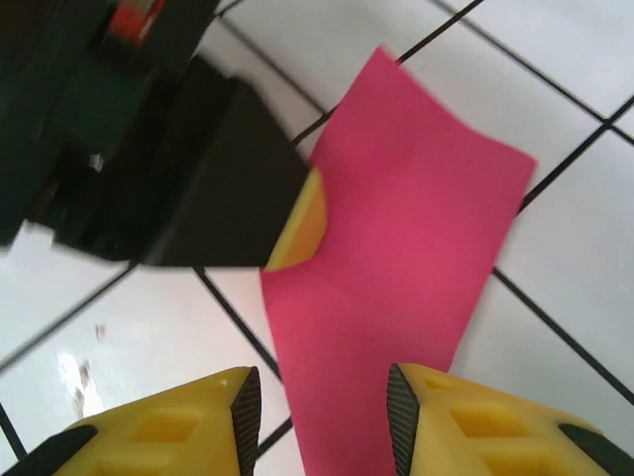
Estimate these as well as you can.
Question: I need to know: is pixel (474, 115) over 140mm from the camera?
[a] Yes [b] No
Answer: a

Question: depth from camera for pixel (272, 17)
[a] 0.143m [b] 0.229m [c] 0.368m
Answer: b

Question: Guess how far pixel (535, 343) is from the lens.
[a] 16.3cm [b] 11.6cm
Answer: a

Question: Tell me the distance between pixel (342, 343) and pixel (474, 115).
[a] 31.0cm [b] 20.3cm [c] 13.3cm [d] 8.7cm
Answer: c

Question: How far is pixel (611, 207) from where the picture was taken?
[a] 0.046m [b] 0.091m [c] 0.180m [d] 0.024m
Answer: c

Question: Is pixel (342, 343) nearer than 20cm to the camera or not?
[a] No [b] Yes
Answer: b

